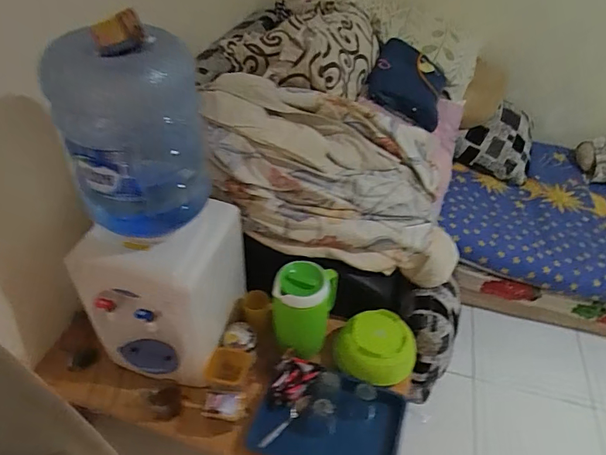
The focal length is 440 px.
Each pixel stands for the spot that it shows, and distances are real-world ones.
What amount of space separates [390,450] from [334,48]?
1.248 metres

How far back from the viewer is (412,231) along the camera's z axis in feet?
3.925

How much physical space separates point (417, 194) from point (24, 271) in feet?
3.574

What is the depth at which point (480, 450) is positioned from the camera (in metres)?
1.383

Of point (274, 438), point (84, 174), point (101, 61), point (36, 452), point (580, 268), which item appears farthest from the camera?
point (580, 268)

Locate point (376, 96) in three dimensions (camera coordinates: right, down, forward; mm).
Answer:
(256, -459, 1532)

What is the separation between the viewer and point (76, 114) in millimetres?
754

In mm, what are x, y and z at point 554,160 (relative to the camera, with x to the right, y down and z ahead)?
(1184, -315, 2055)

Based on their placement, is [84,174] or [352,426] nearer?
[84,174]

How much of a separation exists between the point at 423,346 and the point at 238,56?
122.2 centimetres

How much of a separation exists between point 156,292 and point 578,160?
197.5 centimetres

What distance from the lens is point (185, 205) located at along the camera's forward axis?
3.096 feet

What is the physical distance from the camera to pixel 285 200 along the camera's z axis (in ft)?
3.674

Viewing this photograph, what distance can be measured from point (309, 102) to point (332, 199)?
0.974 ft

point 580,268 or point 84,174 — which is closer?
point 84,174

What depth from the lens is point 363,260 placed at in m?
1.207

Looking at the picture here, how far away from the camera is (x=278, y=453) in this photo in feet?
3.366

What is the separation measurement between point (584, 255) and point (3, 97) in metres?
1.812

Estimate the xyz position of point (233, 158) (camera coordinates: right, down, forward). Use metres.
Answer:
(-0.175, -0.173, 1.097)

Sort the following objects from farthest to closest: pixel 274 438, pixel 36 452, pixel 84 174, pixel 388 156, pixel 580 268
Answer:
pixel 580 268 → pixel 388 156 → pixel 274 438 → pixel 84 174 → pixel 36 452

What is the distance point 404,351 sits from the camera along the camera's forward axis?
1.121m

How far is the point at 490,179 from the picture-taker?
1.926 m

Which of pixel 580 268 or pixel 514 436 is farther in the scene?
pixel 580 268
